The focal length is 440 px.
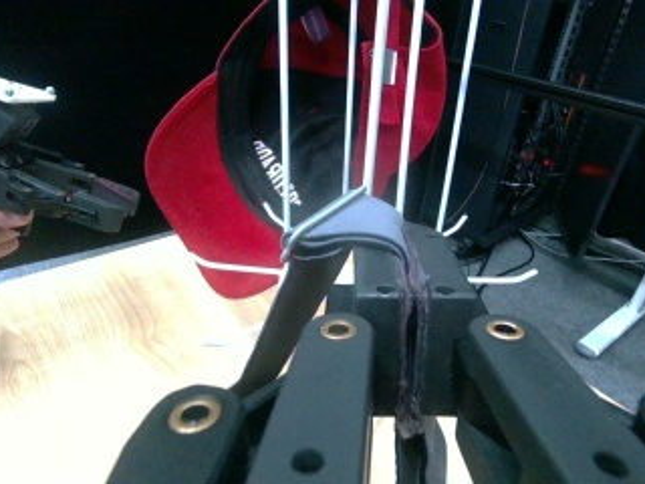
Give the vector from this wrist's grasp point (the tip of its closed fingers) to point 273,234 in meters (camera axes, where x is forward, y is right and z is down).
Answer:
(0.291, -0.061, -0.015)

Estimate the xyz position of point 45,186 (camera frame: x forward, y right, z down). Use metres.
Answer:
(0.367, -0.223, -0.045)

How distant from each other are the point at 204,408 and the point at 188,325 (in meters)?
0.489

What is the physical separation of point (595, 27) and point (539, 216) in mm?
790

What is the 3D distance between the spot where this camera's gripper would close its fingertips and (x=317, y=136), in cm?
31.2

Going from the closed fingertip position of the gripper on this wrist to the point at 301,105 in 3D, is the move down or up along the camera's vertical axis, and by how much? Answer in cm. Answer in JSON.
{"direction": "up", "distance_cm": 13.1}

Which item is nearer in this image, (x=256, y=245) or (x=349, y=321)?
(x=349, y=321)

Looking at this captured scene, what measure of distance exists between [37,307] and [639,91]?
159.0cm

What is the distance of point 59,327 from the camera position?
0.509 meters

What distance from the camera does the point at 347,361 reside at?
0.064 metres

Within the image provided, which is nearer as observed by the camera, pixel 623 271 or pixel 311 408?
pixel 311 408

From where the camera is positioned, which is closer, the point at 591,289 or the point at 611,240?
the point at 591,289

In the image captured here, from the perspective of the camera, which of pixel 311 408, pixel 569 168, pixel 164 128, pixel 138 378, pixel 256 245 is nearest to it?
pixel 311 408

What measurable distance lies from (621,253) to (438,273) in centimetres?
209.0

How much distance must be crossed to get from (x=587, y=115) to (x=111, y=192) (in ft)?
6.188

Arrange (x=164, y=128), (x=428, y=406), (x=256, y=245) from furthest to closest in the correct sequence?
(x=256, y=245) > (x=164, y=128) > (x=428, y=406)

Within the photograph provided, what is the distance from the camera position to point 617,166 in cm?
130.3

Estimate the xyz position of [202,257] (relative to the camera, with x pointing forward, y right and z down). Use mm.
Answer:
(407, -108, 14)

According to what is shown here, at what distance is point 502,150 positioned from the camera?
150.2cm

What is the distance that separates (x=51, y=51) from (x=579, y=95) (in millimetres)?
1135

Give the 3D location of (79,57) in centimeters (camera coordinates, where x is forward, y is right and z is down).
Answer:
(96.6, -51.7, -39.5)

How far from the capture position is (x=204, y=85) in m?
0.362

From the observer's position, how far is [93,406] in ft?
1.387

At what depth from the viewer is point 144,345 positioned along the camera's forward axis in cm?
49.0

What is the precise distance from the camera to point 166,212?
402 millimetres

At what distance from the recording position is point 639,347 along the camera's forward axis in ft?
4.357

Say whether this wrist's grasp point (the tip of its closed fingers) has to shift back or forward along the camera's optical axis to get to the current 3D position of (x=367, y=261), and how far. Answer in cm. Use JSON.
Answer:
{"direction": "back", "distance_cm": 1.7}
